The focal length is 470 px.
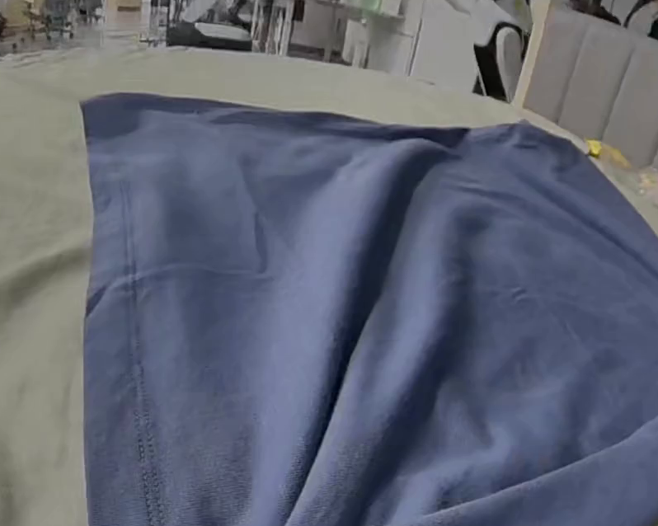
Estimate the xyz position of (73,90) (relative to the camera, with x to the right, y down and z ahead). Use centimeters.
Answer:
(-26.9, -21.4, 46.9)

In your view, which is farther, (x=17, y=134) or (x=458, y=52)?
(x=458, y=52)

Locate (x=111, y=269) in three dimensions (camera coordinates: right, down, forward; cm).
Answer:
(-8.9, 0.0, 18.2)

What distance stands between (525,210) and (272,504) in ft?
1.168

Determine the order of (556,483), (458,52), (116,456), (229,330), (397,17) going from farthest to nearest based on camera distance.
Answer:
(397,17) → (458,52) → (229,330) → (556,483) → (116,456)

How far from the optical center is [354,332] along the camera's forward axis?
0.188m

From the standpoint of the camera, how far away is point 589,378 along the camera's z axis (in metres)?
0.213

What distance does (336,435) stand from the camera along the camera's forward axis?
139 millimetres

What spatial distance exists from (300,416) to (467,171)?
1.167 ft

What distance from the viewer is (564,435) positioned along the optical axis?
0.168 meters

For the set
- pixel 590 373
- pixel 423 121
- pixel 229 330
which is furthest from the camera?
pixel 423 121

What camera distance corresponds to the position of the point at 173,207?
237 mm

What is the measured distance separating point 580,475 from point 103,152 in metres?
0.312

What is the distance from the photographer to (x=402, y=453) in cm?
14.3

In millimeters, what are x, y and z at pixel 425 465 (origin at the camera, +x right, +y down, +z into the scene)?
(34, 63, 142)

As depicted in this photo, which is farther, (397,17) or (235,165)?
(397,17)

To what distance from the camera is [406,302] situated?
0.706ft

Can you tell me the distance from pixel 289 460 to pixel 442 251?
167mm

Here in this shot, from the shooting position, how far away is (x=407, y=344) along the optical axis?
18.7 cm

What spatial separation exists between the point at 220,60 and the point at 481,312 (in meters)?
0.747

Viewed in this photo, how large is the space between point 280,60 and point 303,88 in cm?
33.5

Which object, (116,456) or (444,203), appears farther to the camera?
(444,203)

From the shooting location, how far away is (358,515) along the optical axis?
118mm
